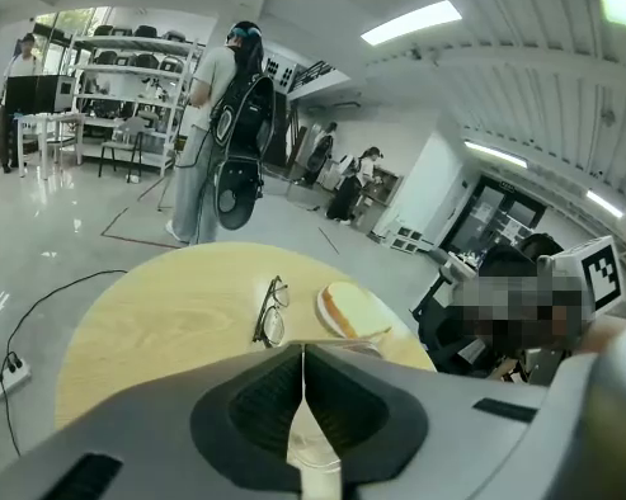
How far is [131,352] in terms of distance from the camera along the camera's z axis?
0.15m

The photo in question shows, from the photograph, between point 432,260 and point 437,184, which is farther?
point 432,260

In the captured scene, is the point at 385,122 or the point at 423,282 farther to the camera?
the point at 385,122

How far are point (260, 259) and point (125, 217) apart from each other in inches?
68.42

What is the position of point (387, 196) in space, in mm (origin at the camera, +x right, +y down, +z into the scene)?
(1463, -1046, 3564)

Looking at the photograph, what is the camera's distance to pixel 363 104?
13.339 ft

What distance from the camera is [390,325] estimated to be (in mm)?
375

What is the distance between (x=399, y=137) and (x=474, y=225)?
2974mm

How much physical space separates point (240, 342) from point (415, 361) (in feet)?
1.10

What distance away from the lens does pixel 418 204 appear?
3743 mm

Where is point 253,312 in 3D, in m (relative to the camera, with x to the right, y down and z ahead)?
(-0.095, 0.102, 0.291)

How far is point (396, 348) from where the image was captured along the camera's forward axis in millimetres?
341

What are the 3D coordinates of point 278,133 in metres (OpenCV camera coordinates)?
(-1.033, -3.653, 5.410)

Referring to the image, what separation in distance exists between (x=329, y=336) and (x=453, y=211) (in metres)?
5.51

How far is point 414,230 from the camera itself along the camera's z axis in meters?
3.72

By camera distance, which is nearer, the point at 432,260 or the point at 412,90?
the point at 412,90

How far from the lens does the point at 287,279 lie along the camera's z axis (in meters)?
0.40

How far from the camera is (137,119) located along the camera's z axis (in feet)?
5.24

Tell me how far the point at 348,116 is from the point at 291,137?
6.072 feet

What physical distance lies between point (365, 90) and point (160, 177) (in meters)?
4.18

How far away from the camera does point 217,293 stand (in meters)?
0.29

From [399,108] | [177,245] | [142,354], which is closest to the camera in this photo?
[142,354]

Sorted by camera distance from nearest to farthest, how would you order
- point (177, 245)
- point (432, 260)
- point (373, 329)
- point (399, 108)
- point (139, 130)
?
1. point (373, 329)
2. point (177, 245)
3. point (139, 130)
4. point (399, 108)
5. point (432, 260)
